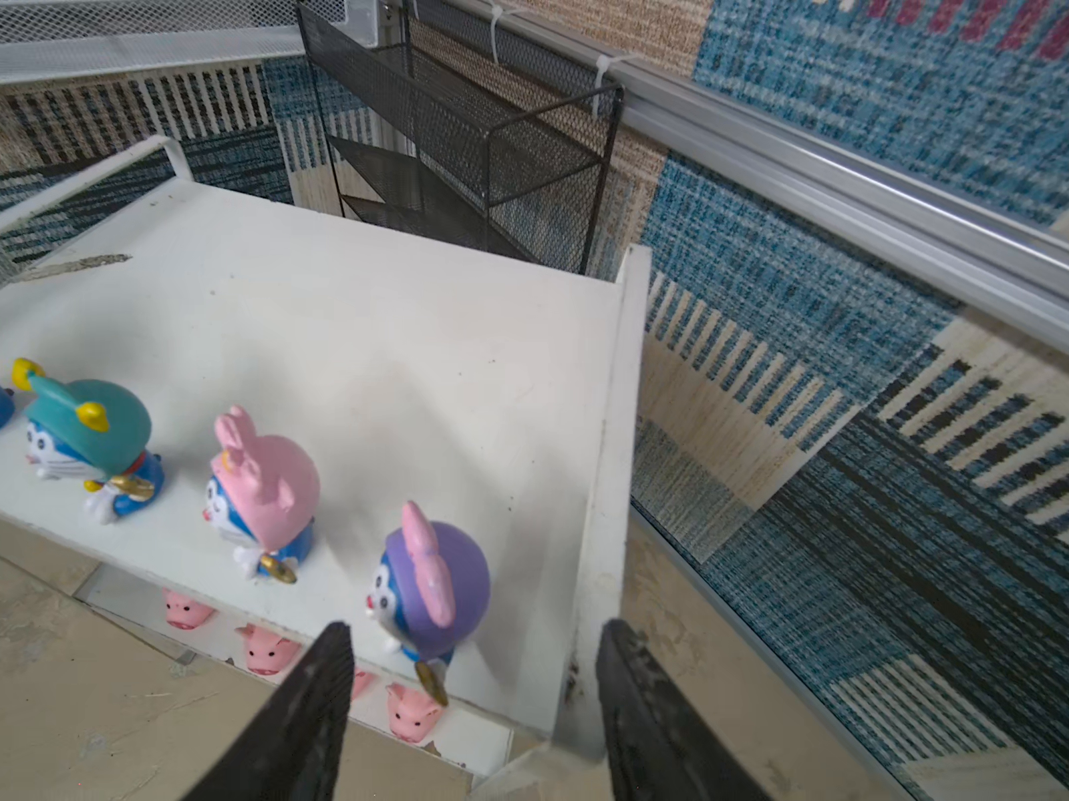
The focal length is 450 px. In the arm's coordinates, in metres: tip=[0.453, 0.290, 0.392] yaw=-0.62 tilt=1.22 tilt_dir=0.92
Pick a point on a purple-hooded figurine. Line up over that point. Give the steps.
Purple-hooded figurine: pixel (427, 599)
Going straight down, the gripper lands at: (460, 697)
Offset right in the image ≈ -0.009 m
Offset up in the image ≈ 0.008 m
Image right, in the arm's axes = (cos(yaw), sin(yaw)) = (cos(-0.62), sin(-0.62)) = (0.814, -0.581)
Image up, in the arm's axes = (-sin(yaw), cos(yaw)) = (0.581, 0.814)
Move = offset right × image right + offset up × image up = -0.009 × (0.814, -0.581) + 0.008 × (0.581, 0.814) = (-0.003, 0.012) m
Target = tip + move = (0.453, 0.290) + (-0.003, 0.012) = (0.450, 0.302) m
Distance to move = √((-0.003)² + 0.012²) = 0.012 m
Lined up before moving (within 0.02 m)? 0.012 < 0.02, so yes
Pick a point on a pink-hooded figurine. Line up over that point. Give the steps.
Pink-hooded figurine: pixel (263, 488)
Going straight down, the gripper lands at: (460, 697)
Offset right in the image ≈ -0.049 m
Offset up in the image ≈ 0.031 m
Image right, in the arm's axes = (cos(yaw), sin(yaw)) = (cos(-0.62), sin(-0.62)) = (0.814, -0.581)
Image up, in the arm's axes = (-sin(yaw), cos(yaw)) = (0.581, 0.814)
Move = offset right × image right + offset up × image up = -0.049 × (0.814, -0.581) + 0.031 × (0.581, 0.814) = (-0.022, 0.054) m
Target = tip + move = (0.453, 0.290) + (-0.022, 0.054) = (0.431, 0.344) m
Distance to move = √((-0.022)² + 0.054²) = 0.058 m
Lined up before moving (within 0.02 m)? 0.058 ≥ 0.02, so no
